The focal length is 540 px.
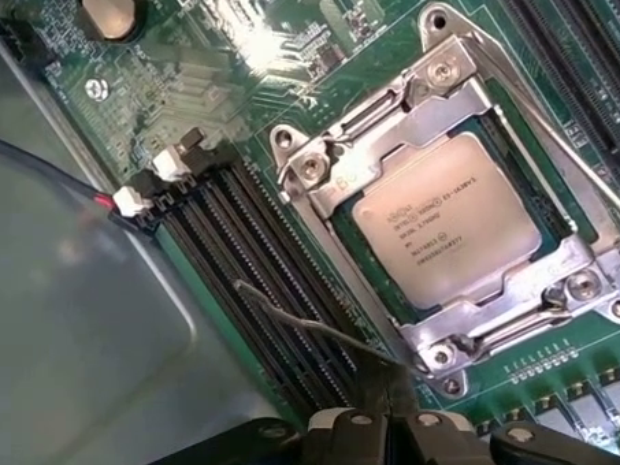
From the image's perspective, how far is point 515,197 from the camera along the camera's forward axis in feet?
0.469

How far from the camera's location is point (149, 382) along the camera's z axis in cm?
16.6

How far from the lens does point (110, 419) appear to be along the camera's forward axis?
0.149 meters

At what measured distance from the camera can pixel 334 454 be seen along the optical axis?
0.094 meters

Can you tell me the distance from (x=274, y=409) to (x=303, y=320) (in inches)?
1.67

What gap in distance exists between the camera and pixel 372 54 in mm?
154

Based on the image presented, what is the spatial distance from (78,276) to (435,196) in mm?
109

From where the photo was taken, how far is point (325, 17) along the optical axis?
0.510 feet

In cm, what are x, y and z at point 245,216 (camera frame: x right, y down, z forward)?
(-2.1, -0.5, 18.0)

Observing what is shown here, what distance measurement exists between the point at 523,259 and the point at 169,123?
0.395 feet

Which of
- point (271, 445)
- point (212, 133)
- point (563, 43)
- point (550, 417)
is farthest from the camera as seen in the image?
point (212, 133)

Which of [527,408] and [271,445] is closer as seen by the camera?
[271,445]

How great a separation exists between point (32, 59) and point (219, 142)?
7.1cm

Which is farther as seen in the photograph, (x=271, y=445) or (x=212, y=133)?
(x=212, y=133)

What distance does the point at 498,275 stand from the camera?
0.150 metres

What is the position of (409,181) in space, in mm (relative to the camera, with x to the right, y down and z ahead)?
(28, -14, 152)

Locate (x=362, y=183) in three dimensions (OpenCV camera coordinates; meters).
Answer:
(0.015, -0.014, 0.157)

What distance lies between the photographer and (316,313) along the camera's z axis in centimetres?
17.9

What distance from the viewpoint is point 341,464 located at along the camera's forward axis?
0.295 ft

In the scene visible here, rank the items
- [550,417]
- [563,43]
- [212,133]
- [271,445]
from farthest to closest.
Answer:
[212,133]
[550,417]
[563,43]
[271,445]

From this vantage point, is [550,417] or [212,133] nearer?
[550,417]

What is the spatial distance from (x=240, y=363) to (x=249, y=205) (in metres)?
0.061

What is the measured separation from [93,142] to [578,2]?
0.525 feet
